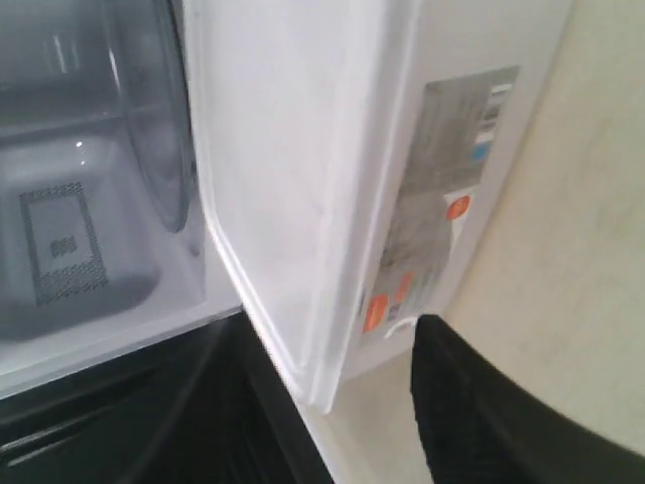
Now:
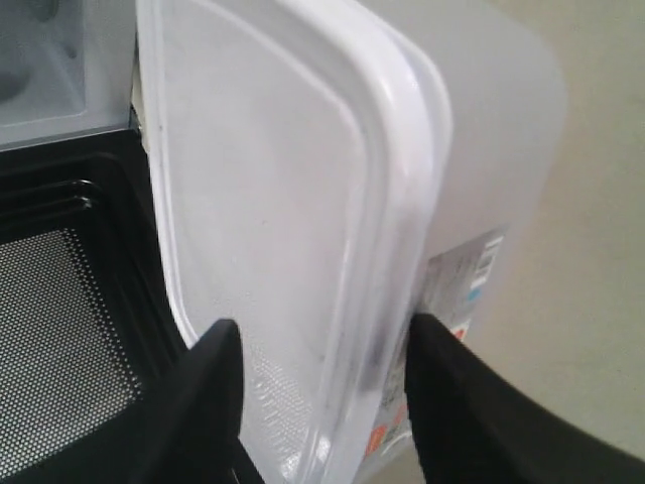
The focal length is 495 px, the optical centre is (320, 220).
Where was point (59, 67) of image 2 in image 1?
[184, 264]
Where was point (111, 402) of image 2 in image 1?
out of view
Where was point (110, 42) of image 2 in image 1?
hidden
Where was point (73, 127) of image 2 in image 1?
[195, 316]
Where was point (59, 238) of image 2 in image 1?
hidden
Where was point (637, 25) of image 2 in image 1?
out of view
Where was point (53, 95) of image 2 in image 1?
[180, 290]
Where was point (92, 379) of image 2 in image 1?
out of view
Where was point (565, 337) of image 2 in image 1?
out of view
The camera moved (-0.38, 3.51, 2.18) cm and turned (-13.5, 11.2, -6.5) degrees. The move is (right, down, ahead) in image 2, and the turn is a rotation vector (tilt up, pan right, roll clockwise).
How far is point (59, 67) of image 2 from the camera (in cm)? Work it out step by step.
Match in image 1: (184, 264)
Lens distortion: small
With the camera's turn undone = (184, 264) rotated by (13.5, -11.2, 6.5) degrees = (72, 122)
Disparity in y = 122 - 67 = 55 px
Pixels from centre = 122 - 220 = -98 px
Depth = (focal length × move down - pixels from centre × move ahead) / disparity = (495 × 3.51 - (-98) × 2.18) / 55 = (1737.45 - (-213.64)) / 55 = 1951.09 / 55 = 35.5 cm
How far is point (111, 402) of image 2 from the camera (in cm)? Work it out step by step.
Match in image 1: out of view, so can't triangulate
Estimated depth ≈ 28.2 cm
